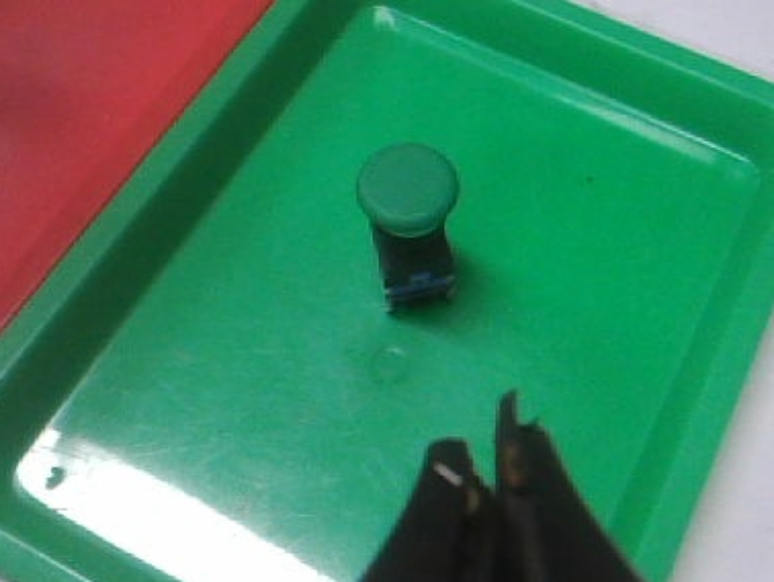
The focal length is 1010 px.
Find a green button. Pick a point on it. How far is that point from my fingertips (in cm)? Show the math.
Where the fingertips would meet: pixel (499, 515), depth ≈ 11.7 cm
Green button: pixel (408, 185), depth ≈ 36.9 cm
Ahead = object depth - fingertip depth = 36.9 - 11.7 = 25.2 cm
Right of the fingertips ≈ -2.7 cm
Down from the fingertips ≈ -5.1 cm
Total distance = √(ahead² + right² + down²) = √(25.2² + (-2.7)² + (-5.1)²) = 25.9 cm
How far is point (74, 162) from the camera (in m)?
0.45
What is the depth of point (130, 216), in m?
0.41
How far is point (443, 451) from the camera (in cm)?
10.6
